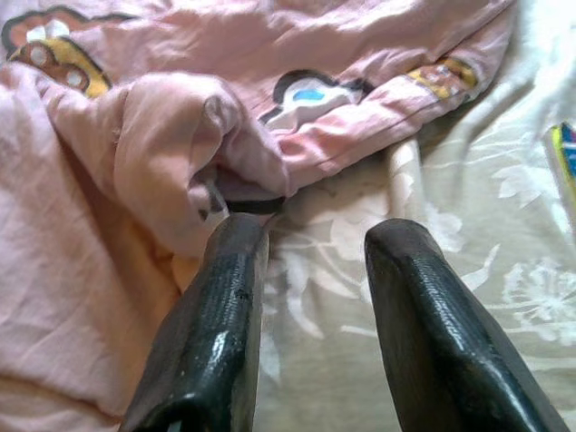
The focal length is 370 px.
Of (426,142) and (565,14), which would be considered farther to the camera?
(565,14)

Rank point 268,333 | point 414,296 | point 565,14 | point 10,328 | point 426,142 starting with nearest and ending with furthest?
point 414,296 < point 10,328 < point 268,333 < point 426,142 < point 565,14

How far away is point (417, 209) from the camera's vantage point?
263mm

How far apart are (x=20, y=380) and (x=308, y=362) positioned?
146 millimetres

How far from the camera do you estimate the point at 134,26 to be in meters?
0.285

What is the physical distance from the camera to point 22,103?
0.193 m

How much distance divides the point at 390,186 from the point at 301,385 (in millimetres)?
159

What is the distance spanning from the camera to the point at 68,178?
18.5 cm

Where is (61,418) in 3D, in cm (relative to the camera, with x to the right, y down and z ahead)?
(-10.0, 8.9, 16.0)

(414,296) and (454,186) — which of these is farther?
(454,186)

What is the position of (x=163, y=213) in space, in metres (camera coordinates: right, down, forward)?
(-0.054, -0.001, 0.158)

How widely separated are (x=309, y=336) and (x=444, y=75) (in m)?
0.259

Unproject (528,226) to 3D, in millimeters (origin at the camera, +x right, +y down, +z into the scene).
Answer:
(186, 8, 277)

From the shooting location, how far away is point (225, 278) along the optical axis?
6.8 cm

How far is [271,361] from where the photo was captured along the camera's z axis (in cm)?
22.4

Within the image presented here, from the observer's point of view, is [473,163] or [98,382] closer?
[98,382]

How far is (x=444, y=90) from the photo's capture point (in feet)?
1.042

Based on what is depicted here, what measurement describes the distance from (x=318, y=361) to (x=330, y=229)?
94 mm

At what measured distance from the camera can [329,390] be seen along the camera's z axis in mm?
216

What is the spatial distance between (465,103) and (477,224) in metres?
0.134

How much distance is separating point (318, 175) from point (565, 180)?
21.0 cm

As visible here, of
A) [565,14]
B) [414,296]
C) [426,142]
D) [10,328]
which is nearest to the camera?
[414,296]

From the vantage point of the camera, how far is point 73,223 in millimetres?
179
